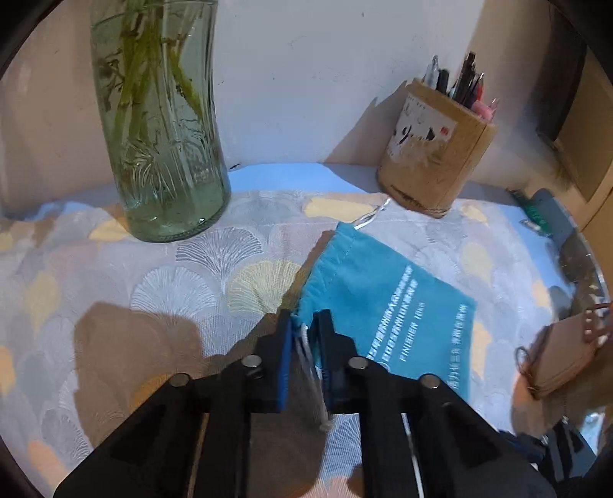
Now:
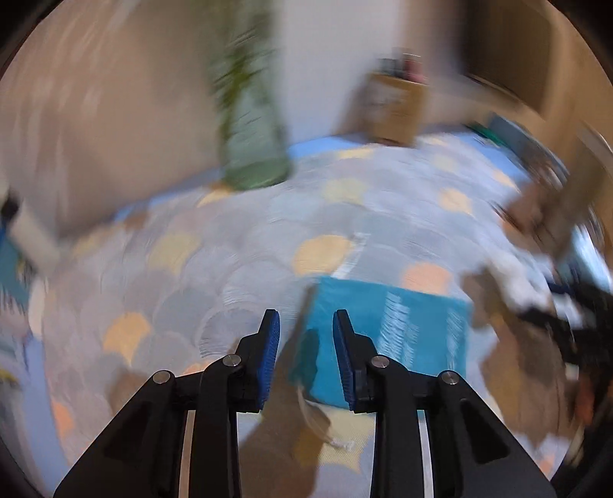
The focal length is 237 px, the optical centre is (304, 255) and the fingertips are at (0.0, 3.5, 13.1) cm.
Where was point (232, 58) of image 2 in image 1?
[135, 10]
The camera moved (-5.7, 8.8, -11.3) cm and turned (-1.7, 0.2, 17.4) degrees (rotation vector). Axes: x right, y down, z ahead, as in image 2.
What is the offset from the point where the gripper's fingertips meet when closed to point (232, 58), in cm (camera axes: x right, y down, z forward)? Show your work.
In image 1: (135, 10)
Lens distortion: too large to triangulate
Depth by eye ~ 15.7 cm
Right of the camera ~ -6.7 cm
Down from the camera ~ -18.6 cm
Offset = (right, down, depth) - fingertips = (-6.7, -18.6, 15.7) - (0.0, 3.5, 13.1) = (-6.7, -22.1, 2.6) cm
Between the fingers? no
